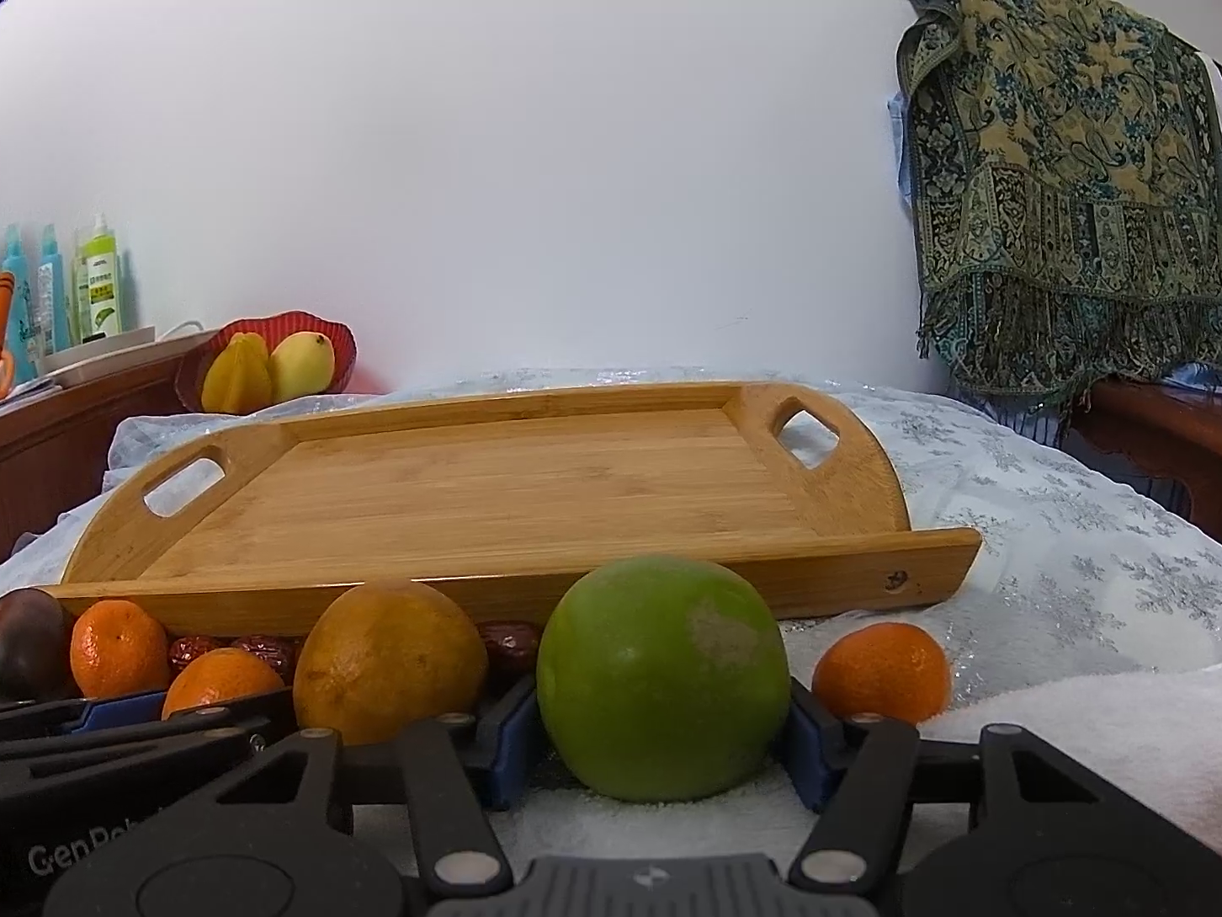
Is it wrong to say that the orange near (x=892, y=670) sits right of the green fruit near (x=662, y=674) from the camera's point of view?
No

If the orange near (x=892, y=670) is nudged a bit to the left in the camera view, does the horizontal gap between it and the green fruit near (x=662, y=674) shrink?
Yes

